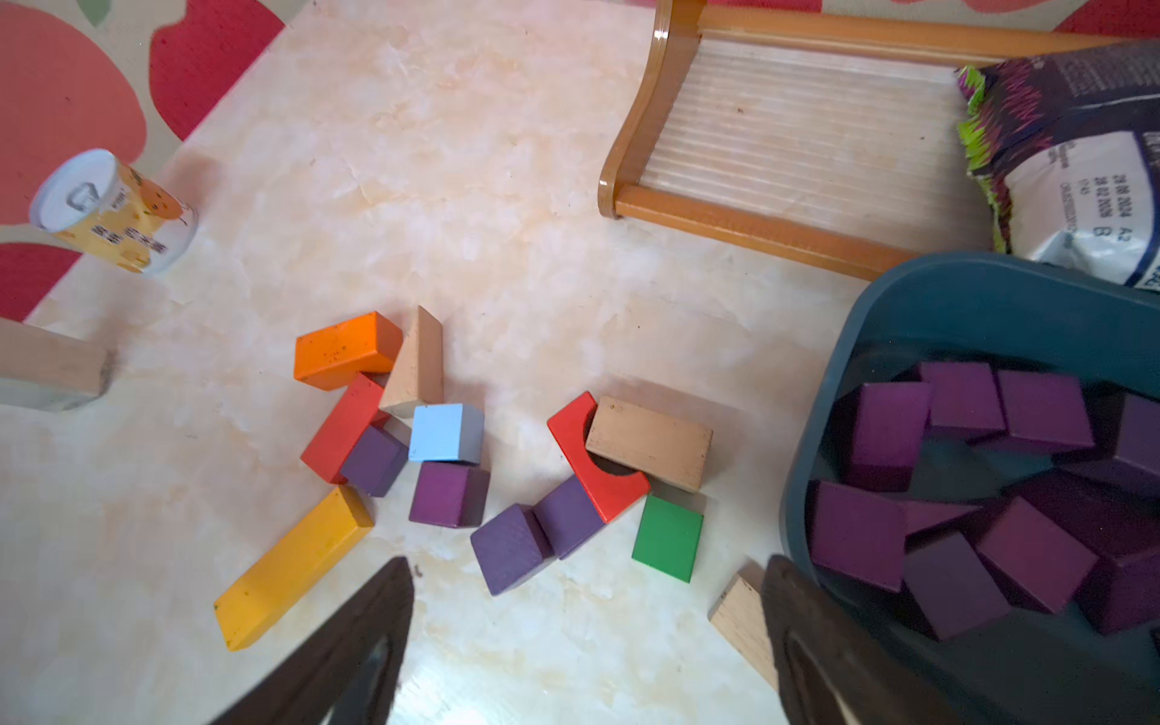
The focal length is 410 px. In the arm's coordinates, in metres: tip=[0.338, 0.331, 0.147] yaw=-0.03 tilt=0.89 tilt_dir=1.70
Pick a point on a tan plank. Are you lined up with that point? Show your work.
Tan plank: pixel (658, 444)
Spot straight below the gripper: (631, 558)
Error right in the image: about 0.017 m
Error up in the image: about 0.051 m
Image right, in the arm's axes = (cos(yaw), sin(yaw)) = (cos(-0.03), sin(-0.03)) = (1.000, -0.030)
Image up, in the arm's axes = (-sin(yaw), cos(yaw)) = (0.030, 1.000)
Move = error right * image right + error up * image up = 0.017 * (1.000, -0.030) + 0.051 * (0.030, 1.000) = (0.019, 0.050) m
Target = tip + move = (0.338, 0.331) + (0.019, 0.050) = (0.357, 0.381) m
Length of the move = sqrt(0.019^2 + 0.050^2) = 0.053 m
Lined up (within 0.02 m)? 0.053 >= 0.02, so no
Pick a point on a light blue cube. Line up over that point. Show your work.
Light blue cube: pixel (449, 426)
Spot straight below the gripper: (631, 558)
Error right in the image: about -0.099 m
Error up in the image: about 0.062 m
Image right, in the arm's axes = (cos(yaw), sin(yaw)) = (cos(-0.03), sin(-0.03)) = (1.000, -0.030)
Image up, in the arm's axes = (-sin(yaw), cos(yaw)) = (0.030, 1.000)
Move = error right * image right + error up * image up = -0.099 * (1.000, -0.030) + 0.062 * (0.030, 1.000) = (-0.097, 0.065) m
Target = tip + move = (0.338, 0.331) + (-0.097, 0.065) = (0.241, 0.396) m
Length of the move = sqrt((-0.097)^2 + 0.065^2) = 0.117 m
Lined up already (within 0.02 m)? 0.117 >= 0.02, so no
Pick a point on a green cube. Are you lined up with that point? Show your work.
Green cube: pixel (666, 537)
Spot straight below the gripper: (631, 558)
Error right in the image: about 0.019 m
Error up in the image: about 0.010 m
Image right, in the arm's axes = (cos(yaw), sin(yaw)) = (cos(-0.03), sin(-0.03)) = (1.000, -0.030)
Image up, in the arm's axes = (-sin(yaw), cos(yaw)) = (0.030, 1.000)
Move = error right * image right + error up * image up = 0.019 * (1.000, -0.030) + 0.010 * (0.030, 1.000) = (0.019, 0.009) m
Target = tip + move = (0.338, 0.331) + (0.019, 0.009) = (0.357, 0.340) m
Length of the move = sqrt(0.019^2 + 0.009^2) = 0.021 m
Lined up (within 0.02 m)? 0.021 >= 0.02, so no
